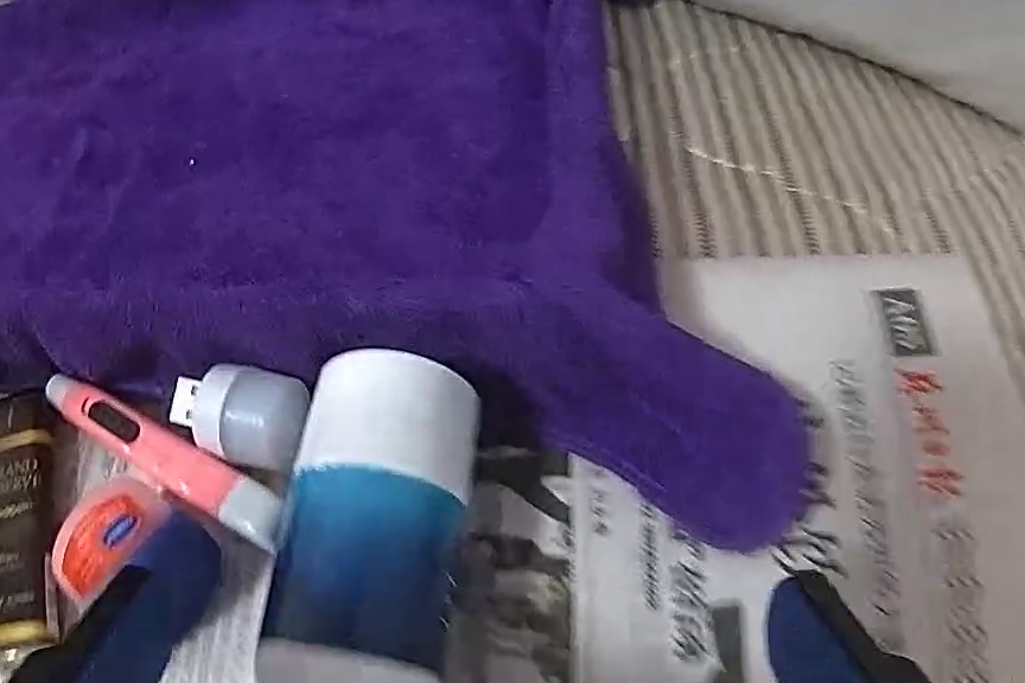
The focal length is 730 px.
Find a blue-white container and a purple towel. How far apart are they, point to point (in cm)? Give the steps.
Blue-white container: at (387, 453), depth ≈ 13.6 cm
Purple towel: at (294, 148), depth ≈ 23.2 cm
Offset across the image ≈ 10.0 cm
Depth offset = 23.2 - 13.6 = 9.6 cm
Total distance = √(offset across the image² + depth offset²) = √(10.0² + 9.6²) = 13.9 cm
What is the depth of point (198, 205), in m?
0.223
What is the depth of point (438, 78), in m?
0.243
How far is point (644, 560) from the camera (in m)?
0.151
